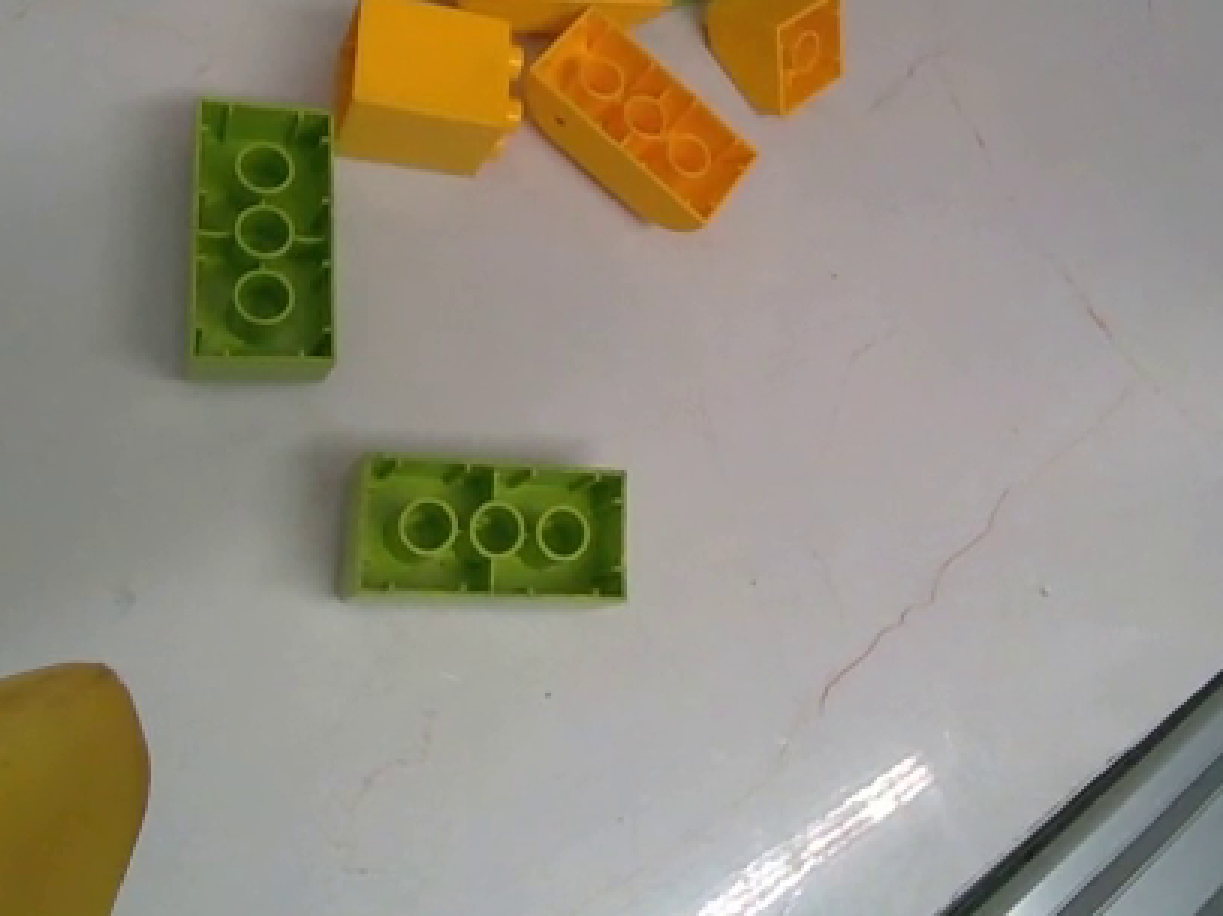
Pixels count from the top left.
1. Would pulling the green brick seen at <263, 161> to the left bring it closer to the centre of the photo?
no
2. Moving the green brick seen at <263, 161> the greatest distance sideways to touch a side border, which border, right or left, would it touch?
right
